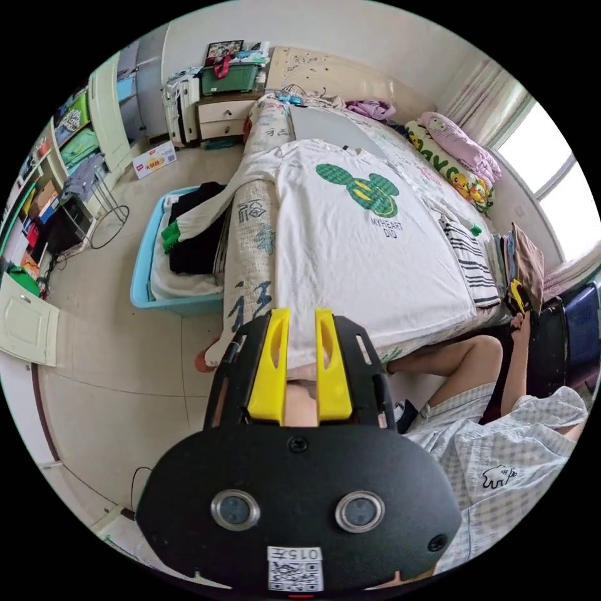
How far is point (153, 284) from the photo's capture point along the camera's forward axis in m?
0.557

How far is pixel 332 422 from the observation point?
60 mm

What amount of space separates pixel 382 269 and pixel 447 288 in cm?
26.9

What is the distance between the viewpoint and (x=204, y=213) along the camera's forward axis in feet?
1.828

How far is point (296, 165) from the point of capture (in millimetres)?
486

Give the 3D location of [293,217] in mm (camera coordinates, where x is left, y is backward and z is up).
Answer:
(23, -393, 212)

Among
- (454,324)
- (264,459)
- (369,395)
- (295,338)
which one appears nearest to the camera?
(264,459)

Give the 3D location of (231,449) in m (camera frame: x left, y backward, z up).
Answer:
(0.023, -0.042, -0.046)

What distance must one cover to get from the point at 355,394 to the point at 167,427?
1.080 m

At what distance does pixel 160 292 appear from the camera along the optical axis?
1.810ft

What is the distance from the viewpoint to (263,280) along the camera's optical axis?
13.06 inches

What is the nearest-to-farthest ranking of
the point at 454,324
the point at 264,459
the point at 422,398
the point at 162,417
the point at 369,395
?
1. the point at 264,459
2. the point at 369,395
3. the point at 454,324
4. the point at 162,417
5. the point at 422,398

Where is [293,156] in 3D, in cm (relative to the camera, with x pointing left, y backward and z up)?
(3.5, -50.8, 54.7)

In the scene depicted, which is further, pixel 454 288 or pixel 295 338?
pixel 454 288

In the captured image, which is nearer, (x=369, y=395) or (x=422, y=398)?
(x=369, y=395)

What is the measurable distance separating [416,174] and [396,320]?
103.3 centimetres

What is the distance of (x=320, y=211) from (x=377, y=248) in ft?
0.577

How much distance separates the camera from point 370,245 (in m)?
0.407

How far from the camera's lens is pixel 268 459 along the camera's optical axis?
0.040m

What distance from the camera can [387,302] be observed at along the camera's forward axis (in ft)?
1.190

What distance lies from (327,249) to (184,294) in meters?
0.520

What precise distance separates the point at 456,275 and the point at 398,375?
2.458ft

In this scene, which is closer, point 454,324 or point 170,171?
point 454,324
